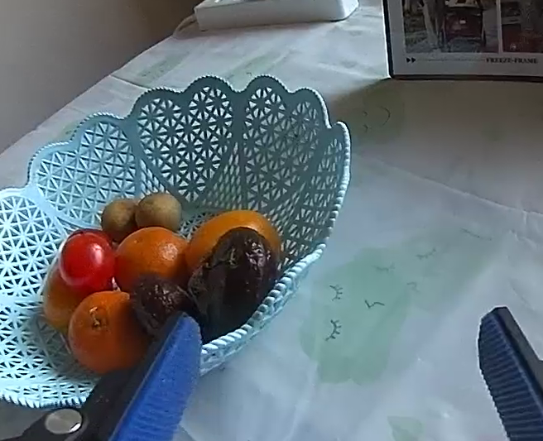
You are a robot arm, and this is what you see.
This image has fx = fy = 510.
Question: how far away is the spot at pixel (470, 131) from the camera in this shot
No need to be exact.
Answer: 28 cm.

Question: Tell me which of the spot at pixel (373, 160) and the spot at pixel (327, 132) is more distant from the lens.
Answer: The spot at pixel (373, 160).

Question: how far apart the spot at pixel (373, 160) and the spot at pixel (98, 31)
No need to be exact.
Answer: 66 cm.

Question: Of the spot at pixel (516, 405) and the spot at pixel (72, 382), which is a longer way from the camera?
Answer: The spot at pixel (72, 382).

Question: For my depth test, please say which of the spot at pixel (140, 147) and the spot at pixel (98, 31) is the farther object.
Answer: The spot at pixel (98, 31).

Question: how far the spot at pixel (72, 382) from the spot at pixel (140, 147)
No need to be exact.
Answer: 16 cm.

